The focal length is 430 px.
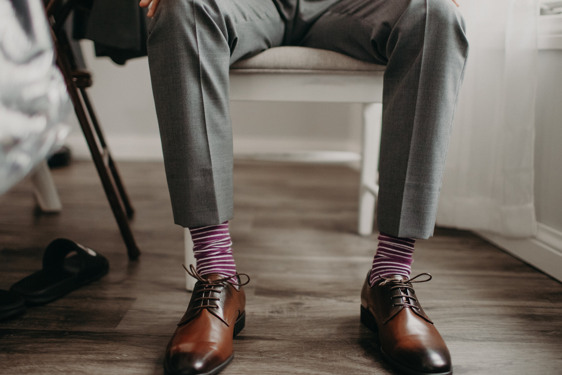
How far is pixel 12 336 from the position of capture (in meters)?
0.66

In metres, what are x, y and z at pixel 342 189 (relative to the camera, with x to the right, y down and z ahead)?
(0.22, 0.01, 1.55)

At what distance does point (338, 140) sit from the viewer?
1.92 meters

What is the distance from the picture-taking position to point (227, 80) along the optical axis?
0.62 metres

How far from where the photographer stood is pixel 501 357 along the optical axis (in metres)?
0.61

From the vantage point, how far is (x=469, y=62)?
3.17 ft

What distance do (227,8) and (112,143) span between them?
1522 millimetres

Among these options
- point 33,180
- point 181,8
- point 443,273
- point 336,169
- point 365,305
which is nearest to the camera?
point 181,8

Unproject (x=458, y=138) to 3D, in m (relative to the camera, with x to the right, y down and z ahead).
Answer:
(0.42, -0.12, 1.01)

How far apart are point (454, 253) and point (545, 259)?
184 mm

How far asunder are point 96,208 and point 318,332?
2.92 ft

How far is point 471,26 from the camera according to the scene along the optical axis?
94 cm

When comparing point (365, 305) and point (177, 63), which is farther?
point (365, 305)

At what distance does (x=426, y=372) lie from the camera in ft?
1.79

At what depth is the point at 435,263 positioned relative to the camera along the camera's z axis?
37.0 inches

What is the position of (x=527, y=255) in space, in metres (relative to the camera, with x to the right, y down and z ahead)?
(0.55, 0.15, 0.95)

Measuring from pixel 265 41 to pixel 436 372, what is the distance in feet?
1.93

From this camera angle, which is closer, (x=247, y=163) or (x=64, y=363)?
(x=64, y=363)

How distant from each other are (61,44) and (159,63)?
555mm

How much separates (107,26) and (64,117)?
25.0 inches

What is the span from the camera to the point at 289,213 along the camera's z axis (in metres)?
1.28

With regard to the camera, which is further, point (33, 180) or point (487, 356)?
point (33, 180)

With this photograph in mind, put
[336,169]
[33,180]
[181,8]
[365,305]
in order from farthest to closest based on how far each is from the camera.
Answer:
[336,169], [33,180], [365,305], [181,8]
